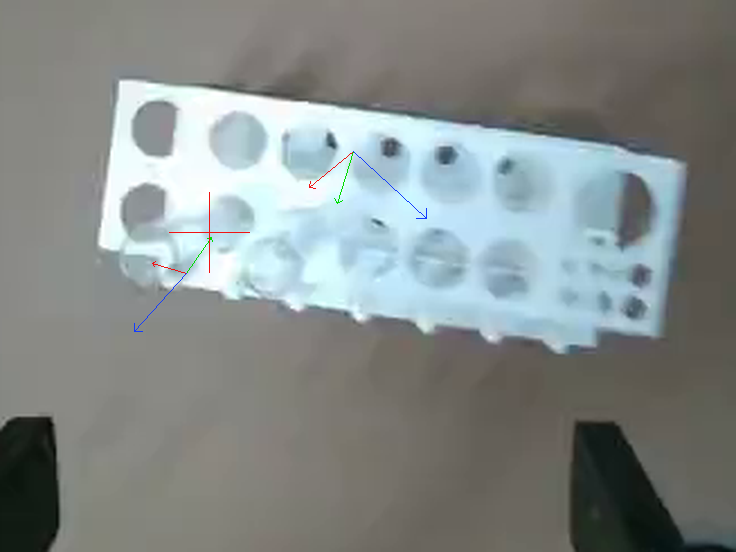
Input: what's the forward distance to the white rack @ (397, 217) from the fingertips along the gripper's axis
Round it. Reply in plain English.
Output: For the fingertips to be even with the white rack @ (397, 217), the arm must advance 19 cm.
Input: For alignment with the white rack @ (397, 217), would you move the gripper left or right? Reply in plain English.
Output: To line up with the white rack @ (397, 217), the gripper must shift right.
